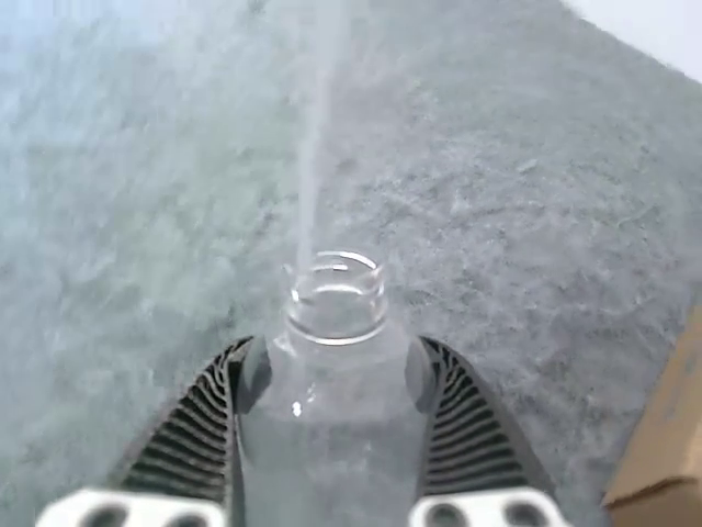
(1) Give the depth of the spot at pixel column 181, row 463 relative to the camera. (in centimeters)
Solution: 8.7 centimeters
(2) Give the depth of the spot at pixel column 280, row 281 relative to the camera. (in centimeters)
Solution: 21.6 centimeters
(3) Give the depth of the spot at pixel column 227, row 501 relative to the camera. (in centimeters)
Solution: 8.2 centimeters
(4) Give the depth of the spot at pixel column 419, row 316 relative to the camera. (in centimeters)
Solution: 21.6 centimeters
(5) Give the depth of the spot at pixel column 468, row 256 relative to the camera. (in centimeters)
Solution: 24.1 centimeters
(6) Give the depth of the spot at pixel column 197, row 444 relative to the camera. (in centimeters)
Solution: 9.2 centimeters
